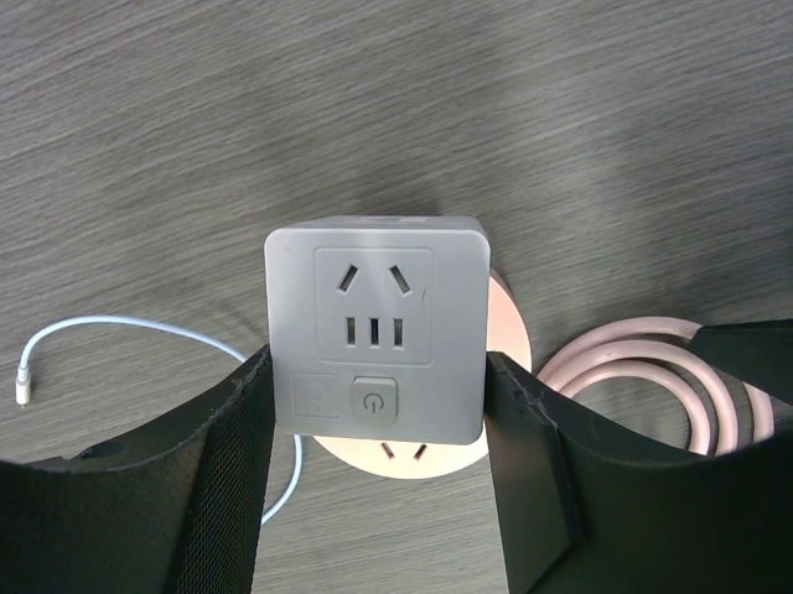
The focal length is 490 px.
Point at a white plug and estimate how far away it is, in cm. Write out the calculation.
Location: (378, 297)
Opposite edges: (270, 330), (485, 330)
Size in the image = 485 - 270 = 215 px
True size: about 5.7 cm
Distance = focal length * true size / size in the image = 490 * 5.7 / 215 = 13.0 cm
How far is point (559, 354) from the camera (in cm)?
21.6
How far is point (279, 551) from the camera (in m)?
0.257
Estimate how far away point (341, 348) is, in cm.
13.0
